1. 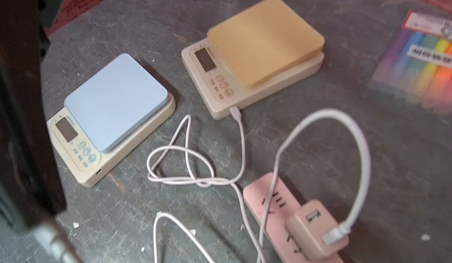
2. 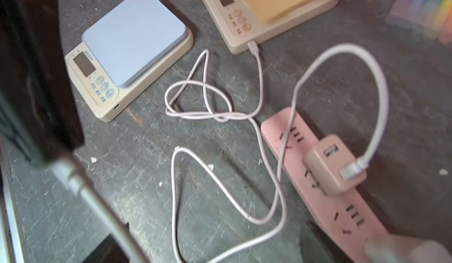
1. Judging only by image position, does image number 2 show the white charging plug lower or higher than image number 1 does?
higher
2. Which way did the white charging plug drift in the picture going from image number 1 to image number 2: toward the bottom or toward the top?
toward the top
